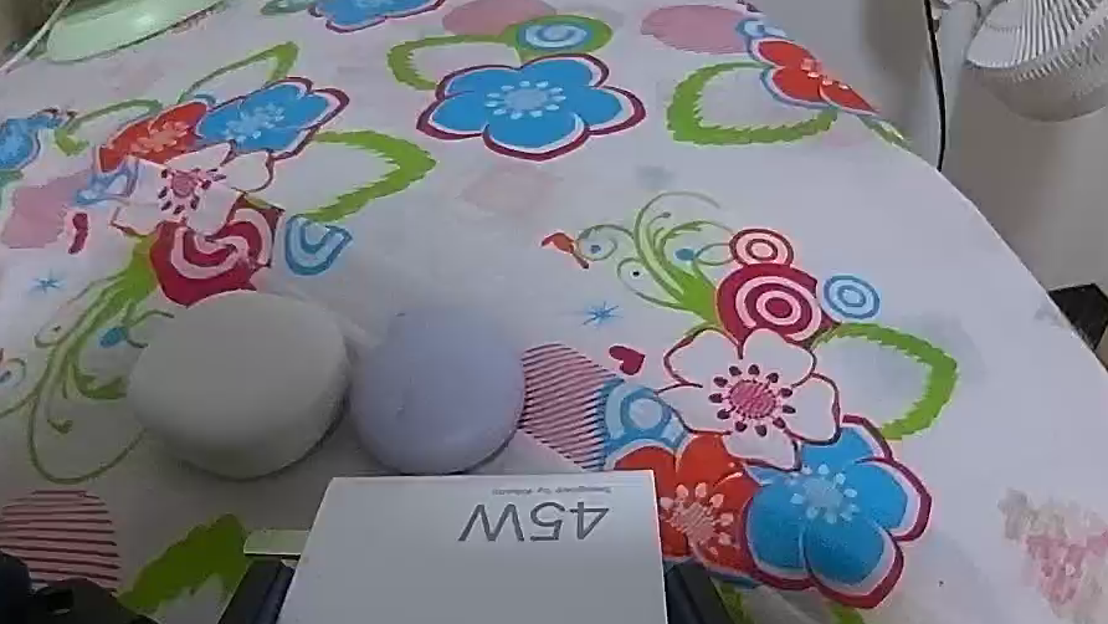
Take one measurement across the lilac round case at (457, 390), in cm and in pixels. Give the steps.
Real size ~ 3.8 cm
Edges: (350, 390), (524, 390)
Size in the image = 524 - 350 = 174 px
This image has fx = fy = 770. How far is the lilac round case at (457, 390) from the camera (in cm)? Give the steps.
Depth = focal length * real size / size in the image = 770 * 3.8 / 174 = 16.8 cm
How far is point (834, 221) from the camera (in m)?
0.199
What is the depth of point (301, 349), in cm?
16.9
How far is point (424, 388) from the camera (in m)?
0.164
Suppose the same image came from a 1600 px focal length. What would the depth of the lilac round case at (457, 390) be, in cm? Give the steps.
Depth = focal length * real size / size in the image = 1600 * 3.8 / 174 = 34.9 cm
